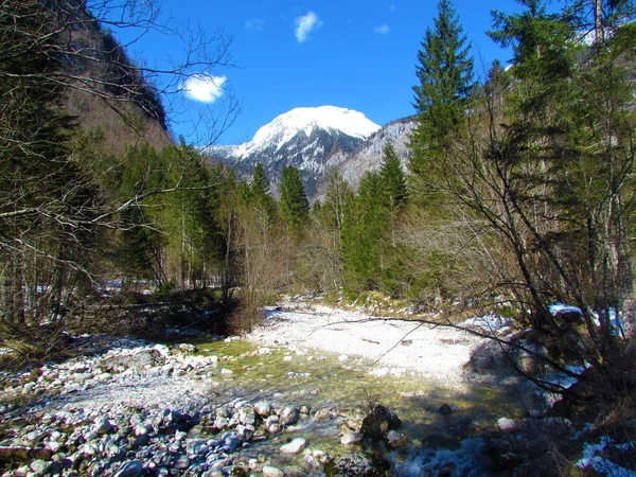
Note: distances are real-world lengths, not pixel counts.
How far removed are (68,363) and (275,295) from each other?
980 cm

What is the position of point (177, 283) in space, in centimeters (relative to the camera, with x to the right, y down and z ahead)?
(-987, 317, 2697)

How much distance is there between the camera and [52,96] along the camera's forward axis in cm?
378

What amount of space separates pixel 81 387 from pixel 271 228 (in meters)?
20.0

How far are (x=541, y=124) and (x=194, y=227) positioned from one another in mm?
23237

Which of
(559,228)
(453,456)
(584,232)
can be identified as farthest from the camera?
(559,228)

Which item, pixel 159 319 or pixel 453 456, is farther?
pixel 159 319

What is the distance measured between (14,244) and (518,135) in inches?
164

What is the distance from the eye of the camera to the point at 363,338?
12.0m

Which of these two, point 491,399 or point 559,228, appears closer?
point 491,399

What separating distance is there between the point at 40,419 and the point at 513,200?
707 centimetres

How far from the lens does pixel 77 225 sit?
2.93 m

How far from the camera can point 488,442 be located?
4914 millimetres

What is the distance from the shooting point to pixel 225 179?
9.99 ft

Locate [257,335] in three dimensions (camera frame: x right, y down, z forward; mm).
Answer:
(-2158, 3434, 13586)

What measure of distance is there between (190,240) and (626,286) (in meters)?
24.3

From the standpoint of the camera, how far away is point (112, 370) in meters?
8.88

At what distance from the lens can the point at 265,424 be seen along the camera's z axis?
5.91 m

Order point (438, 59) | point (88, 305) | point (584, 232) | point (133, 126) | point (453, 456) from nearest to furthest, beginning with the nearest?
1. point (133, 126)
2. point (584, 232)
3. point (453, 456)
4. point (88, 305)
5. point (438, 59)

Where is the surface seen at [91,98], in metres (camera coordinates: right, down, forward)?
(-1.78, -1.10, 3.02)

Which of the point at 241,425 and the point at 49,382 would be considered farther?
the point at 49,382

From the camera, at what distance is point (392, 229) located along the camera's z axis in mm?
19188

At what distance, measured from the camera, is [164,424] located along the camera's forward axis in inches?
227
